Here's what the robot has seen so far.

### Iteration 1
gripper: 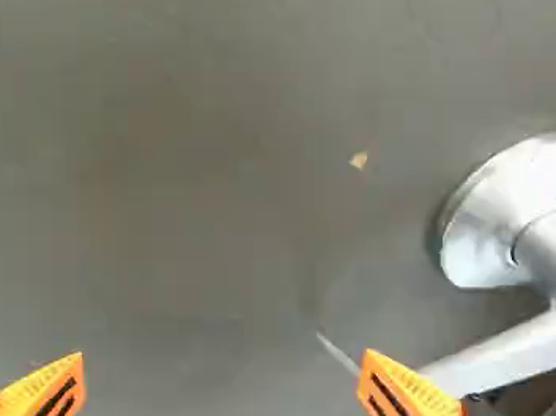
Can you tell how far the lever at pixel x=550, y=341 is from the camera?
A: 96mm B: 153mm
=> B
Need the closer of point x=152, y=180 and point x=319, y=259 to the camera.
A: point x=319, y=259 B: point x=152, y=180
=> B
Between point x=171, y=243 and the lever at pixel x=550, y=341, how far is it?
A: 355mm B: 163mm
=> B
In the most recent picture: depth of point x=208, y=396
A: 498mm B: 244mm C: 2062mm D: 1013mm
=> B
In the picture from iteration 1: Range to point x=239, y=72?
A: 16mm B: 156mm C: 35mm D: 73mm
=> B

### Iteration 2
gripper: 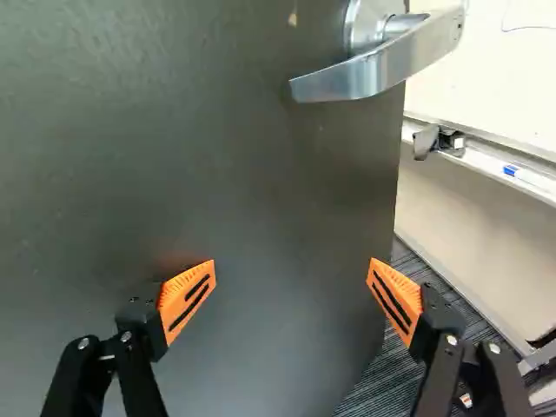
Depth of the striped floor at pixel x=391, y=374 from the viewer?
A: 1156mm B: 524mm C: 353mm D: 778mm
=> D
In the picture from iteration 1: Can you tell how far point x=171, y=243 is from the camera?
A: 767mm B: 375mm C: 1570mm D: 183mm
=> D
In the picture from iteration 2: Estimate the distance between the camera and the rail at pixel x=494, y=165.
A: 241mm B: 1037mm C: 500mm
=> C

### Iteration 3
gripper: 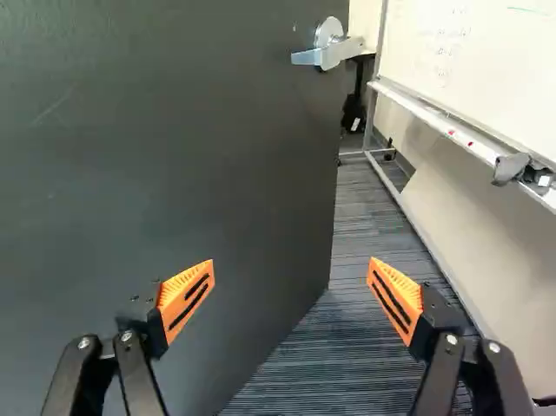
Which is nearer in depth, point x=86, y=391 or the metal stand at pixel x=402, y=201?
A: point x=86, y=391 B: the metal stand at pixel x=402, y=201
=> A

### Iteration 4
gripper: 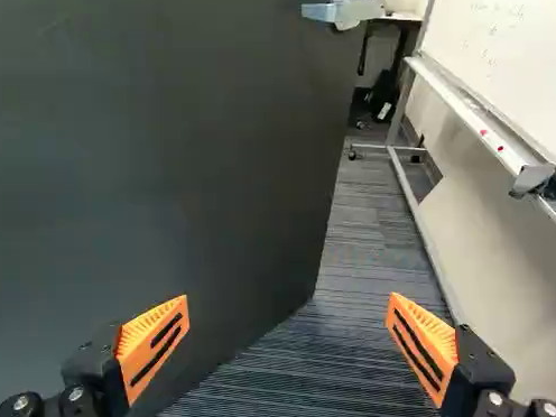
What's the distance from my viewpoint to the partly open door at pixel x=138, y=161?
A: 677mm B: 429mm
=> B
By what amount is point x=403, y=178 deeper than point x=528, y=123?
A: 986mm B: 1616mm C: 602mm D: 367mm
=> A
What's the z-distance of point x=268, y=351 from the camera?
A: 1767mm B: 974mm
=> B
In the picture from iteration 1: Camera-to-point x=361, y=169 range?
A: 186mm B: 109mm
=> A
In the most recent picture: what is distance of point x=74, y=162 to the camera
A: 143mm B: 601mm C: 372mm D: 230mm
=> C
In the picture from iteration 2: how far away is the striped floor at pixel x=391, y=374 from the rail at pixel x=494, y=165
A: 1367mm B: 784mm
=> B
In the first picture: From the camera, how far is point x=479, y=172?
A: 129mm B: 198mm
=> B
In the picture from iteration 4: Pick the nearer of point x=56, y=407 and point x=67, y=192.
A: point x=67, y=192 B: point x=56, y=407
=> B
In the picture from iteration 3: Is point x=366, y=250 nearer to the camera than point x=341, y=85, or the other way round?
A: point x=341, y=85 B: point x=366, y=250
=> A
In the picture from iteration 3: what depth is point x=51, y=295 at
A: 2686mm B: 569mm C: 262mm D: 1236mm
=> C
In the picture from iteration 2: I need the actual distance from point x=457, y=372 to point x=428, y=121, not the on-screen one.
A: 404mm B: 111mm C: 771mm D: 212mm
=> C
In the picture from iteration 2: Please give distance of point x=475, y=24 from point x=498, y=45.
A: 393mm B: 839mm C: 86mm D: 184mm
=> C
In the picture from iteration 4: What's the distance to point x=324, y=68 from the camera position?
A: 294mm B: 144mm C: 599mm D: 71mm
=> C
